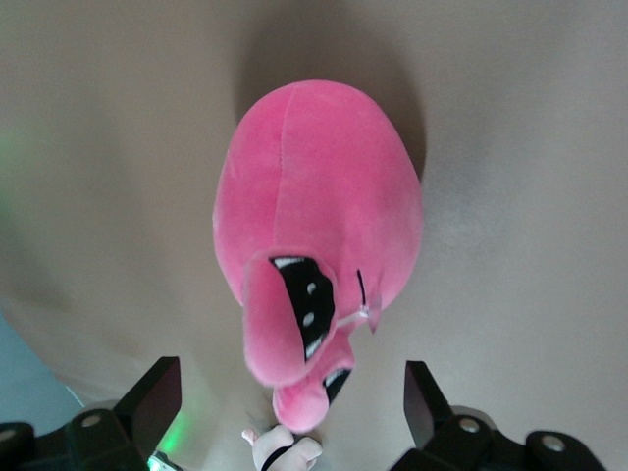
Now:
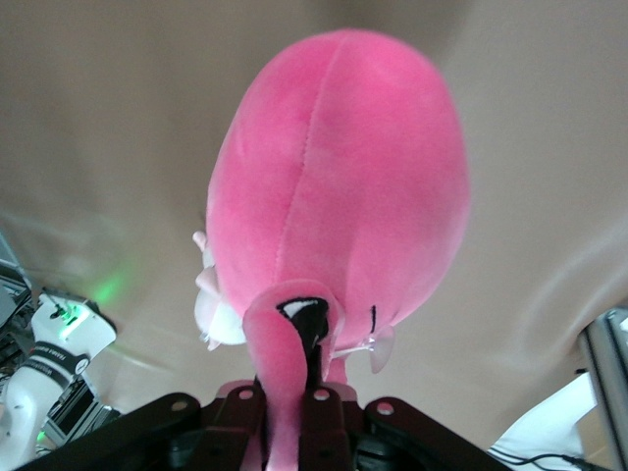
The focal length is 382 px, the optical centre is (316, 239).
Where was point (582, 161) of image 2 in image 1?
[588, 423]
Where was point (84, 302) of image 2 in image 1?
[154, 454]
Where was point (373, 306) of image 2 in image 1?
moved
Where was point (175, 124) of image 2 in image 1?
[216, 361]
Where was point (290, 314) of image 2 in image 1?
moved
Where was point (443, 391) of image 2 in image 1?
out of view
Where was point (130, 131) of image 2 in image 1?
[181, 361]
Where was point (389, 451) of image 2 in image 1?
on the gripper
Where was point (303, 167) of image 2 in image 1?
moved
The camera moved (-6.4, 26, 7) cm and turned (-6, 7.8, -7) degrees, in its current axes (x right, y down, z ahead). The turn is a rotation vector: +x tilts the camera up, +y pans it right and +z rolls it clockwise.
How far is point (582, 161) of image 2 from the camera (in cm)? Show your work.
In image 1: (588, 423)
Lens distortion: small
With the camera's turn undone = (588, 423) rotated by (6, -7.8, 7) degrees = (488, 389)
Shift in y = 389 - 161 = 228 px
Pixels from centre = 389 - 239 = 150 px
Depth = (focal length * move down - pixels from centre * move ahead) / shift = (382 * 26 - 150 * 7) / 228 = (9932 - 1050) / 228 = 8882 / 228 = 39.0 cm
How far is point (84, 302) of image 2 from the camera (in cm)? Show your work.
In image 1: (154, 454)
Lens distortion: small
With the camera's turn undone = (154, 454) rotated by (6, -7.8, 7) degrees = (75, 393)
Shift in y = 393 - 302 = 91 px
Pixels from centre = 393 - 239 = 154 px
Depth = (focal length * move down - pixels from centre * move ahead) / shift = (382 * 26 - 154 * 7) / 91 = (9932 - 1078) / 91 = 8854 / 91 = 97.3 cm
